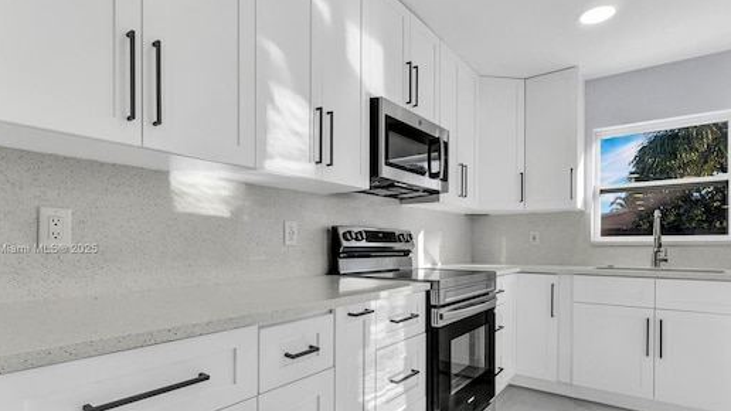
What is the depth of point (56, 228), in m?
1.235
